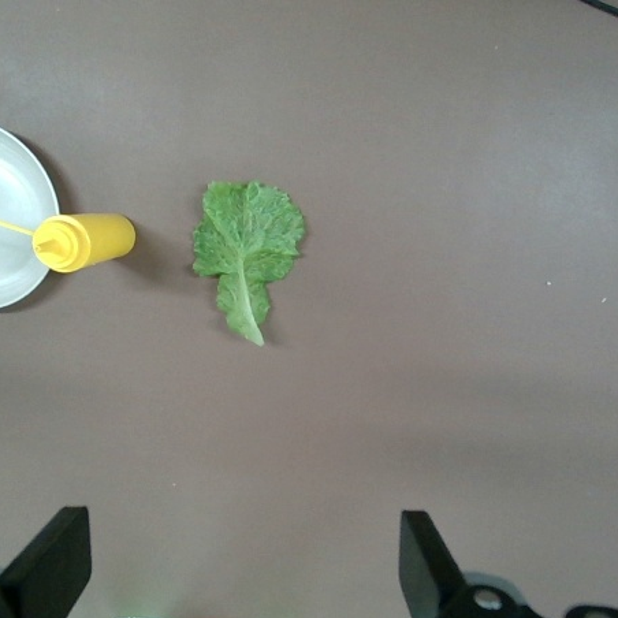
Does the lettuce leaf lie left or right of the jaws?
Left
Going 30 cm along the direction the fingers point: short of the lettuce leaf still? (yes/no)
Yes
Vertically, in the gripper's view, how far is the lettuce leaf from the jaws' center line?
Up by 11.7 cm
